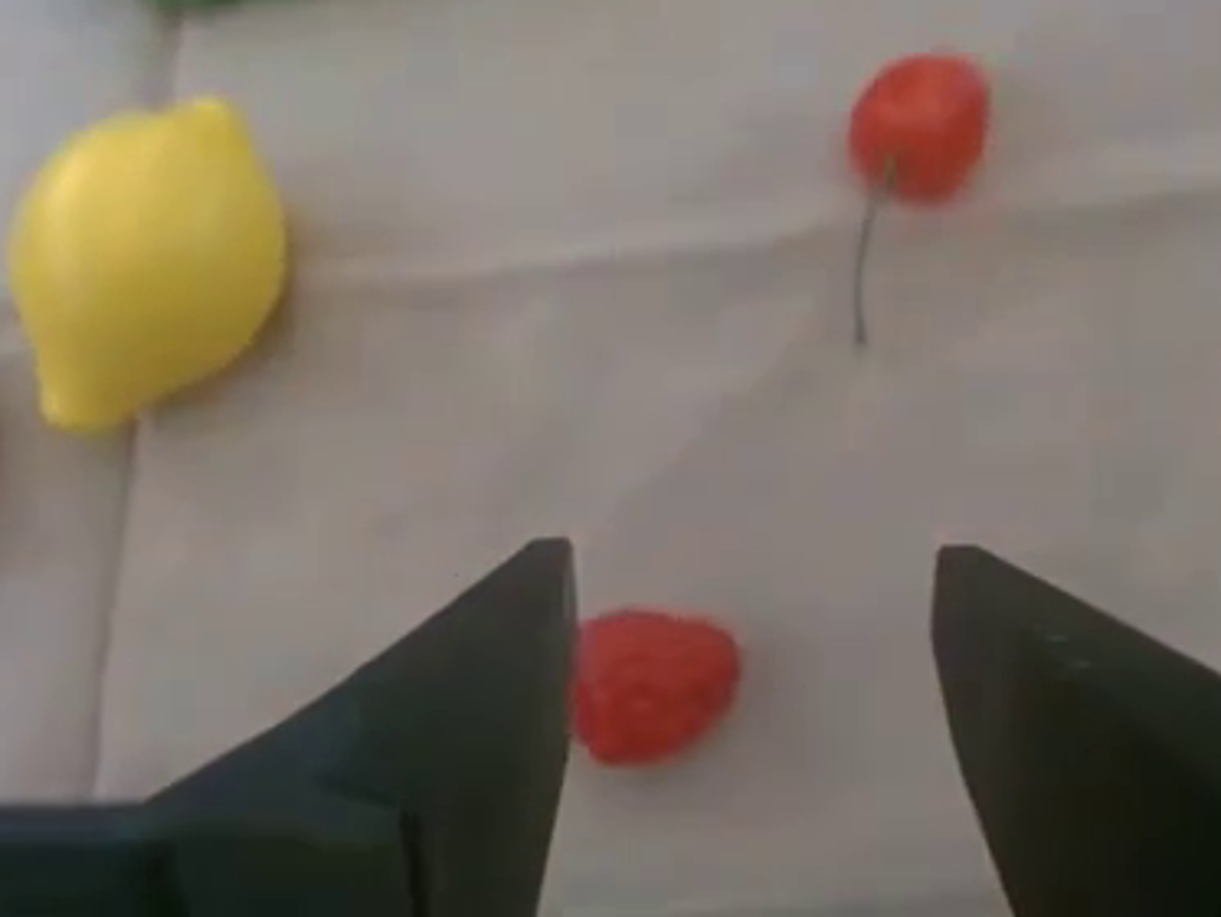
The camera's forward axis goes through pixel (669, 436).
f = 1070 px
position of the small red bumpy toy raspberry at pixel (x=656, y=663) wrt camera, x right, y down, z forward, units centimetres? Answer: (-0.1, 3.5, 16.3)
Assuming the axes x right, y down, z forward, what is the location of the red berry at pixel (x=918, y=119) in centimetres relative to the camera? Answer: (4.5, -5.5, 18.7)
